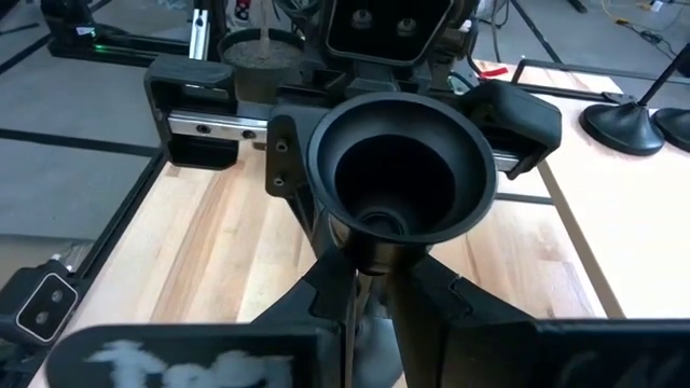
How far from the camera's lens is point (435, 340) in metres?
0.07

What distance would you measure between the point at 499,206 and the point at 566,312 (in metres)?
0.14

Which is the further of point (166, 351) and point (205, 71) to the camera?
point (205, 71)

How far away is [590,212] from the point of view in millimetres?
248

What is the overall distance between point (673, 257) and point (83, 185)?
178.8 cm

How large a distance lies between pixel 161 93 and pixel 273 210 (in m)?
0.27

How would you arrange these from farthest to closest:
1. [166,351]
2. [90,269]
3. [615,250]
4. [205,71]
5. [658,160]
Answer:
[90,269] > [658,160] > [615,250] > [205,71] > [166,351]

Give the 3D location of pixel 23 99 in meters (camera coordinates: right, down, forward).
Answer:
(-1.639, -0.481, 1.791)

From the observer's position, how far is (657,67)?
9.257 feet

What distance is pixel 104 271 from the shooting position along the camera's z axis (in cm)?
33.5

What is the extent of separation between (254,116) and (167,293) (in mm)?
241

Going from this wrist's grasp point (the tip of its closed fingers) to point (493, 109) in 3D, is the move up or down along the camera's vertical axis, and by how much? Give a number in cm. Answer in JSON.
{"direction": "up", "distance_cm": 5.3}

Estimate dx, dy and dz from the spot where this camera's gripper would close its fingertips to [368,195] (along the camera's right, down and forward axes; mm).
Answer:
(-3, -18, -7)

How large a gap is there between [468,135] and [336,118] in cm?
3.0

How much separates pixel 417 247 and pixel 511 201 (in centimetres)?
43.8

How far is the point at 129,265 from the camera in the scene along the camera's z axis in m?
0.34

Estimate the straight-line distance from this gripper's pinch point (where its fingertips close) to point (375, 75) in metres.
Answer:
0.08

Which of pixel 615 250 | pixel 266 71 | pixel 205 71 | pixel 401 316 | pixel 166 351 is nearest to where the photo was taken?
pixel 166 351

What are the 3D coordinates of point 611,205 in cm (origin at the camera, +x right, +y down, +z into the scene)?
(19.7, 0.9, 25.6)

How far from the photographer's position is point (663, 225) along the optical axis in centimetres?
24.6

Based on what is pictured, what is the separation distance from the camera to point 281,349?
3.6 centimetres

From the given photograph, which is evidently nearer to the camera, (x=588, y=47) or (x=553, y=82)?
(x=553, y=82)

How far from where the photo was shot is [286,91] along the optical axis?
0.495 feet

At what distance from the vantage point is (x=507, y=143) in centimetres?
16.5

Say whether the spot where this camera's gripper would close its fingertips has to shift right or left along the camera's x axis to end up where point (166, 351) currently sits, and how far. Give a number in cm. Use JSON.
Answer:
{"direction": "left", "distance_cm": 2.9}

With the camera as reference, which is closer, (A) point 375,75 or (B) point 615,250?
(A) point 375,75

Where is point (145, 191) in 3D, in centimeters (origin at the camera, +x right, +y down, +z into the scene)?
(-22.9, -0.3, 40.6)
